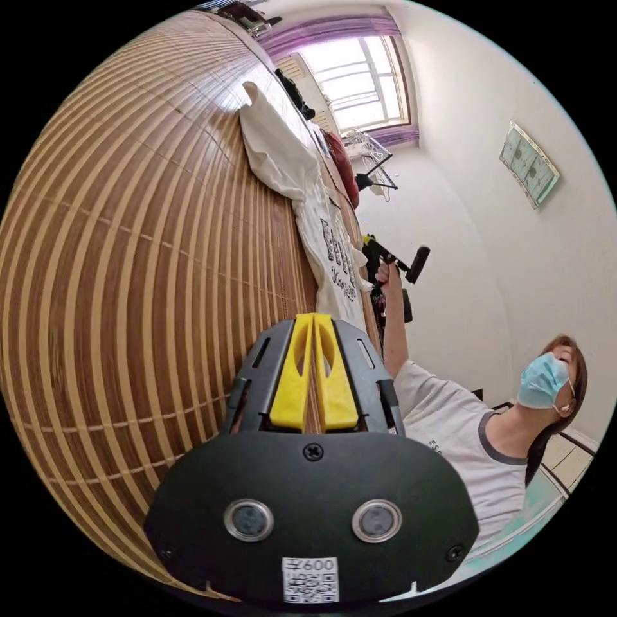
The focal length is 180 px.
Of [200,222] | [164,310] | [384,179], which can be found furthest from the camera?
[384,179]

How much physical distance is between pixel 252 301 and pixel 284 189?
0.212 m

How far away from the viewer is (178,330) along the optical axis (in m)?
0.097

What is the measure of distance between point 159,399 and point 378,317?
1224mm

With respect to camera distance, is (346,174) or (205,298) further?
(346,174)

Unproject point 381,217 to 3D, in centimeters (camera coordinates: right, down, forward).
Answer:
(142.4, -200.3, 325.0)

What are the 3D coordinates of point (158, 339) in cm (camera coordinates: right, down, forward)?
(-8.9, 1.4, 8.3)

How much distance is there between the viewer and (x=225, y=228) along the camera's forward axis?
0.152 meters

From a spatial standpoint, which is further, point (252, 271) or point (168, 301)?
point (252, 271)

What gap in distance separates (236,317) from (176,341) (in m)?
0.061

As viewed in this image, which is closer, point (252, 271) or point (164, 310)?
point (164, 310)

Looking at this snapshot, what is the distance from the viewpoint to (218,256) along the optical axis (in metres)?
0.140

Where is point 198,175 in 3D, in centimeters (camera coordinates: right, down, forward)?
(-10.6, -13.0, 11.9)

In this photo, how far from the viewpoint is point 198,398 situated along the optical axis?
0.322ft

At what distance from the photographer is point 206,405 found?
0.334 feet

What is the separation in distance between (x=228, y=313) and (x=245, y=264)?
0.058 metres

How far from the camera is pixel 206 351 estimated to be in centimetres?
11.4

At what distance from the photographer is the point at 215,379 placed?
4.54 inches

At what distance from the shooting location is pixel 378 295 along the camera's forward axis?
4.021 feet

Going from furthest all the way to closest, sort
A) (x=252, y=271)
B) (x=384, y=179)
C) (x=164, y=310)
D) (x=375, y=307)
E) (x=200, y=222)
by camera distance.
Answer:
(x=384, y=179) > (x=375, y=307) > (x=252, y=271) > (x=200, y=222) > (x=164, y=310)

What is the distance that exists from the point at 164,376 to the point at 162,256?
7.6 centimetres

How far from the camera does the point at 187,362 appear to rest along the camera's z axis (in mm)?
98
